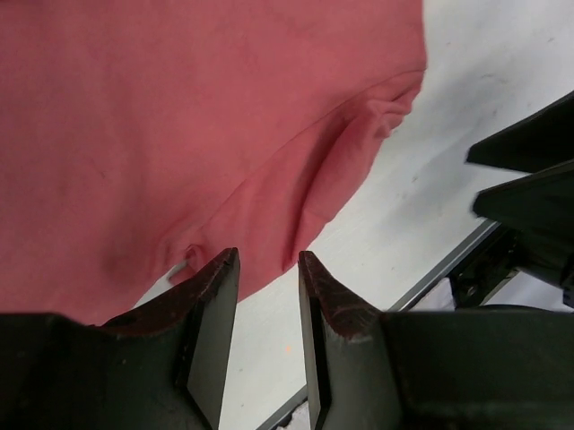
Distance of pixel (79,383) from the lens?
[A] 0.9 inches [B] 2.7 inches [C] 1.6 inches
C
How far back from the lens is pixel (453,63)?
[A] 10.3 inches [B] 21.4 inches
A
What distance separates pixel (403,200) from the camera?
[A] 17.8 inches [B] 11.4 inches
B
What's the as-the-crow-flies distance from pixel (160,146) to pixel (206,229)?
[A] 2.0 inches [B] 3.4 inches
A
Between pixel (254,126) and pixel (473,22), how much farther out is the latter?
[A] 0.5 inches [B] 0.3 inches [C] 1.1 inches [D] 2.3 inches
D
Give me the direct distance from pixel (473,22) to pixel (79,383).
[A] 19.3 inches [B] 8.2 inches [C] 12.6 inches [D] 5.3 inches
C
